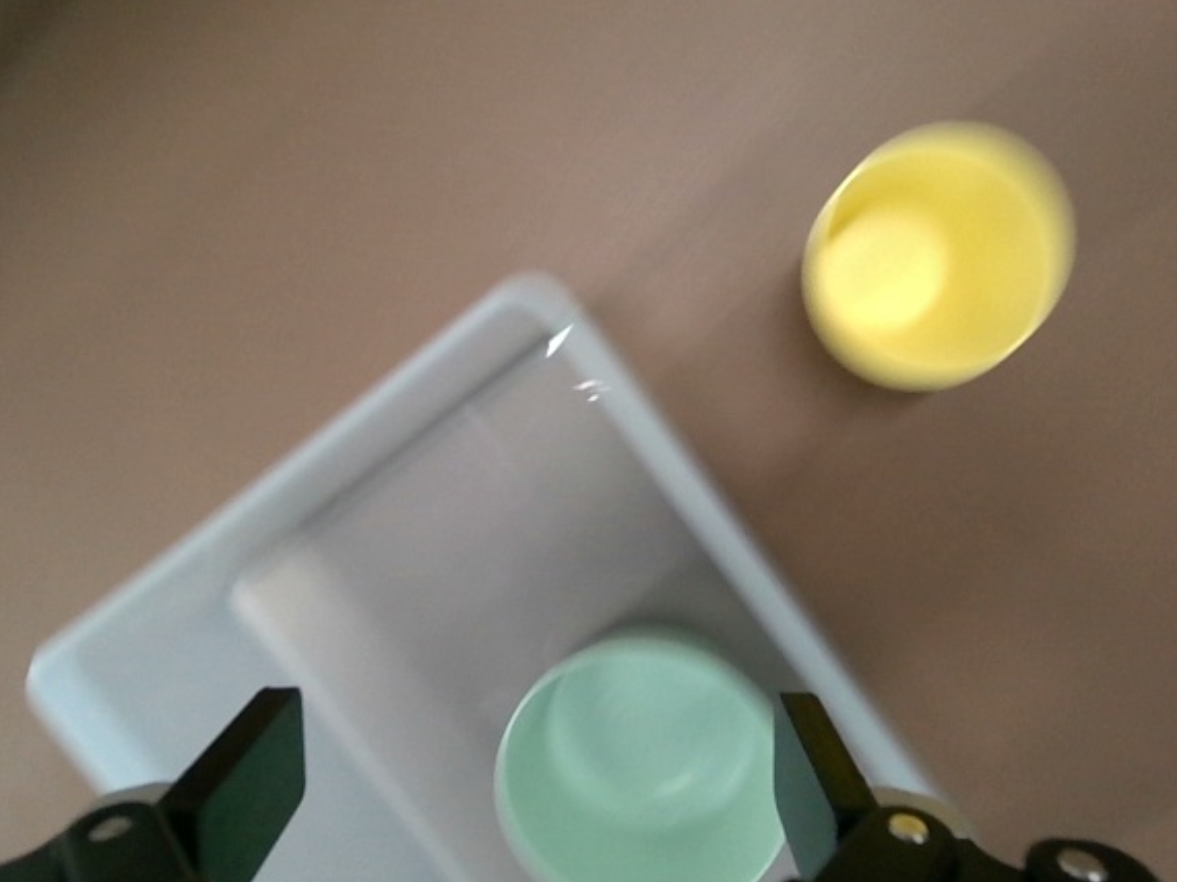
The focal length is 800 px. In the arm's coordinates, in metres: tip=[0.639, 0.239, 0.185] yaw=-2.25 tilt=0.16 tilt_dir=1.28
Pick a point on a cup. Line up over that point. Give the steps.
Cup: at (938, 261)
Where the gripper would land: (634, 478)
Gap right in the picture ≈ 0.125 m
Gap up in the picture ≈ 0.092 m
Picture right, in the arm's axes = (cos(yaw), sin(yaw)) = (cos(-2.25), sin(-2.25)) = (-0.628, -0.778)
Picture up, in the arm's axes = (-sin(yaw), cos(yaw)) = (0.778, -0.628)
Move = gap right * picture right + gap up * picture up = 0.125 * (-0.628, -0.778) + 0.092 * (0.778, -0.628) = (-0.007, -0.155) m
Goal = tip + move = (0.639, 0.239) + (-0.007, -0.155) = (0.632, 0.084) m
Distance to move = sqrt((-0.007)^2 + (-0.155)^2) = 0.155 m
Lined up before moving (within 0.02 m)? 0.155 >= 0.02, so no
